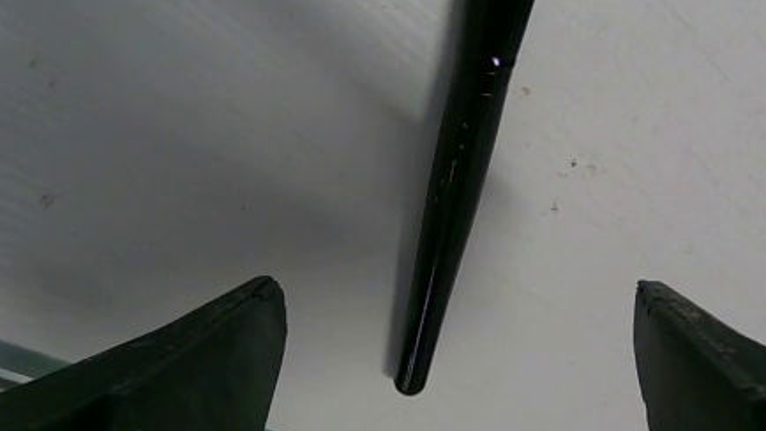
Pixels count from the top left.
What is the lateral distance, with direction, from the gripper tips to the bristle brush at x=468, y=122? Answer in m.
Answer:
Laterally, the bristle brush at x=468, y=122 lies away from the gripper tips by 0.002 m to the right.
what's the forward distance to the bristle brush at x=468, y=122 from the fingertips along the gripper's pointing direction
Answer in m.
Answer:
In the gripper's forward direction, the gap from the tips to the bristle brush at x=468, y=122 measures 0.045 m.
